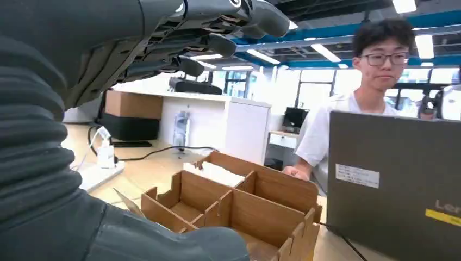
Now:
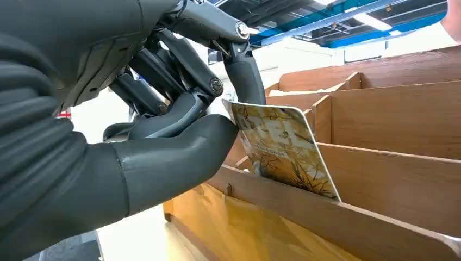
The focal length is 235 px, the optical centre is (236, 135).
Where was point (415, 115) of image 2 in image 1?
[269, 217]
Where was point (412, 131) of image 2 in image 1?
[267, 225]
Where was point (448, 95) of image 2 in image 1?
[282, 212]
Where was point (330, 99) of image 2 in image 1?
[232, 193]
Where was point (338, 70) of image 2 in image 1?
[245, 163]
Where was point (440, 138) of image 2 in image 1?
[277, 231]
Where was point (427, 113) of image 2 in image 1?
[273, 218]
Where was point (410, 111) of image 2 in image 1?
[267, 214]
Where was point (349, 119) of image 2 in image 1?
[241, 208]
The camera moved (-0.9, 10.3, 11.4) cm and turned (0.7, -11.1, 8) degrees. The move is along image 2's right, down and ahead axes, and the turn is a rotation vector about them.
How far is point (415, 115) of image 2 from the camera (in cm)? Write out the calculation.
Same point in image 1: (269, 217)
Lens distortion: small
With the camera's turn undone = (269, 217) rotated by (-0.7, 11.1, -8) degrees = (330, 216)
Disparity in y = 216 - 115 = 101 px
Pixels from centre = 216 - 135 = 81 px
Depth = (focal length · move down - pixels from centre · move ahead) / disparity = (235 · 10.3 - 81 · 11.4) / 101 = (2420.5 - 923.4) / 101 = 1497.1 / 101 = 14.8 cm
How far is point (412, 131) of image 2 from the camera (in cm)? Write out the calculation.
Same point in image 1: (267, 225)
Lens distortion: small
With the camera's turn undone = (267, 225) rotated by (-0.7, 11.1, -8) degrees = (329, 224)
Disparity in y = 224 - 131 = 93 px
Pixels from centre = 224 - 135 = 89 px
Depth = (focal length · move down - pixels from centre · move ahead) / disparity = (235 · 10.3 - 89 · 11.4) / 93 = (2420.5 - 1014.6) / 93 = 1405.9 / 93 = 15.1 cm
